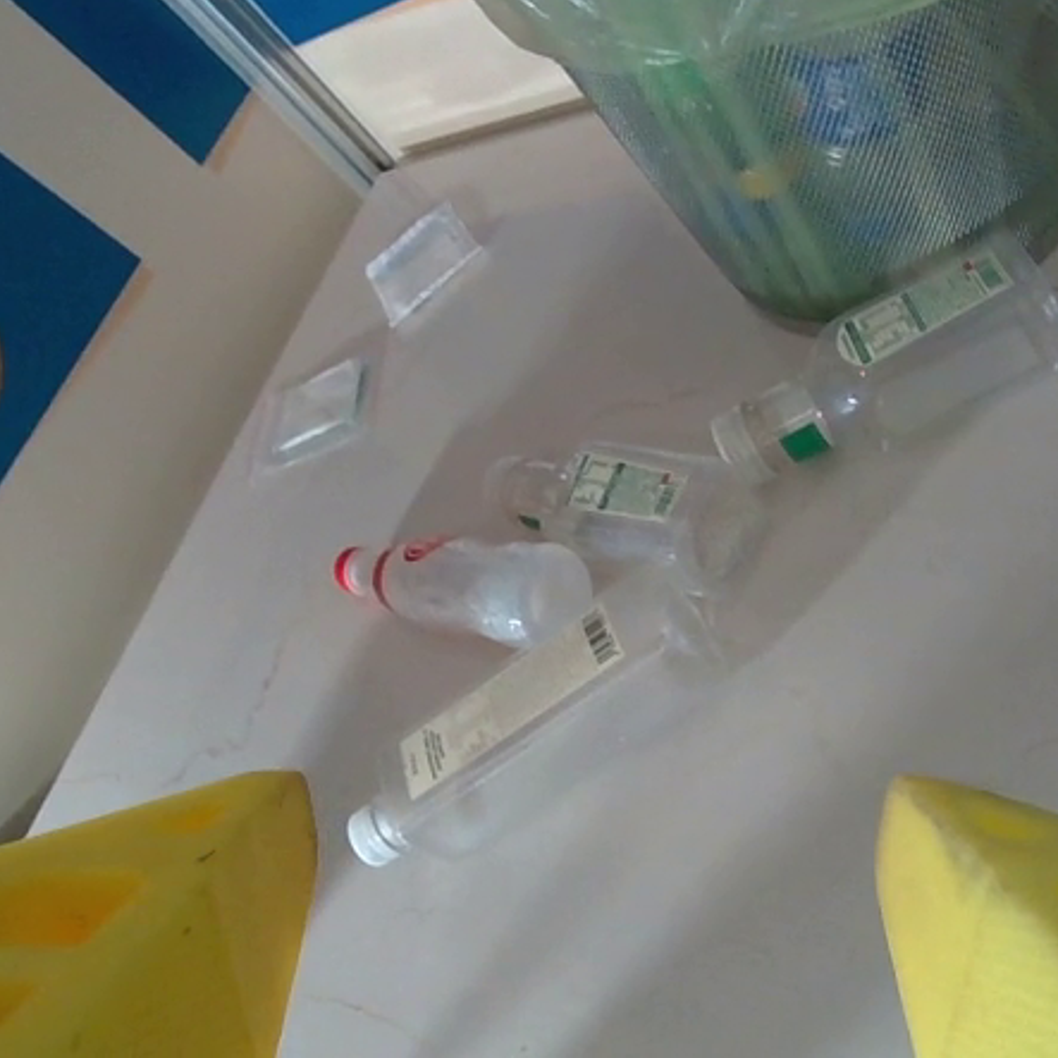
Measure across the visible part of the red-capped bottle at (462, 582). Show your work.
Actual span: about 5.0 cm
Opposite edges: (460, 631), (465, 538)
Apparent span = sqrt((465 - 460)^2 + (631 - 538)^2) = 93 px
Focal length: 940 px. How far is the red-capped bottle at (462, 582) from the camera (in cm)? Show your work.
Depth = focal length * actual span / apparent span = 940 * 5.0 / 93 = 50.5 cm
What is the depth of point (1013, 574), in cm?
39.5
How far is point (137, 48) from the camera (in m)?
0.800
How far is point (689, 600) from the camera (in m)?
0.444
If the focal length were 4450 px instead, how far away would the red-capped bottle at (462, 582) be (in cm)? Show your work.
Depth = focal length * actual span / apparent span = 4450 * 5.0 / 93 = 239.2 cm
